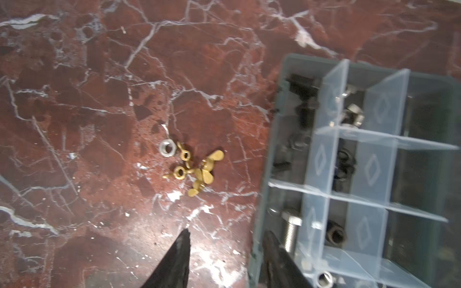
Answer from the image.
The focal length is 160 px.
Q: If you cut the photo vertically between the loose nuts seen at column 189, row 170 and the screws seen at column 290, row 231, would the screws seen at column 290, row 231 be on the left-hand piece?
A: No
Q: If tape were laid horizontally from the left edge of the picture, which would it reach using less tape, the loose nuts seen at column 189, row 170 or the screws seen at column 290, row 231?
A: The loose nuts
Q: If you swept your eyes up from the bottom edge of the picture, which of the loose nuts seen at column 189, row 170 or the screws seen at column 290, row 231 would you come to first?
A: The screws
